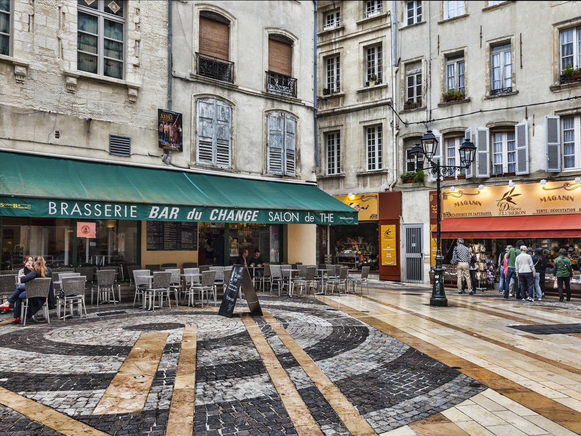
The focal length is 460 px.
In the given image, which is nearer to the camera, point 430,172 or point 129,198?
point 129,198

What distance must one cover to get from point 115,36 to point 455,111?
11.9 m

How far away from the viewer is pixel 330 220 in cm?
1410

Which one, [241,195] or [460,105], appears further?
[460,105]

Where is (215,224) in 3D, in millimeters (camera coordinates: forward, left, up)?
(13949, 2240, -200)

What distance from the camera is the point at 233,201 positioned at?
12457mm

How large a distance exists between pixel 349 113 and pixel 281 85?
5249 millimetres

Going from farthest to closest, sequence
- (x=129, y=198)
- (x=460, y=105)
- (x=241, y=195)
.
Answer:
(x=460, y=105)
(x=241, y=195)
(x=129, y=198)

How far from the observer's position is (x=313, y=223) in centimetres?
1378

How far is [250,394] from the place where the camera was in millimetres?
4716

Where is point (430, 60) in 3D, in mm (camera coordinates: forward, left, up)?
(17988, -5534, 6198)

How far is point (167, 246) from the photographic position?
42.5 feet

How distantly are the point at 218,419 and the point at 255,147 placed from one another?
37.5 ft

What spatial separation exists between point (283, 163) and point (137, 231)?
528cm

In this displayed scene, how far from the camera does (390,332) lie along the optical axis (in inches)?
304

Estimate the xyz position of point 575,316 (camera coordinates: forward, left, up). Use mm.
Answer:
(9919, -6287, -2164)

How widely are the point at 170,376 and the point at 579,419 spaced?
4.11m

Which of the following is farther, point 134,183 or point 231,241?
point 231,241

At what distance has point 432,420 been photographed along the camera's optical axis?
4003mm

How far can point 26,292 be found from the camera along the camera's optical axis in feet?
27.2

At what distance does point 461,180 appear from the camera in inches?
676

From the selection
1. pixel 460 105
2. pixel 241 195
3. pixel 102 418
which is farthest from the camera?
pixel 460 105

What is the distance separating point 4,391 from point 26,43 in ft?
29.5
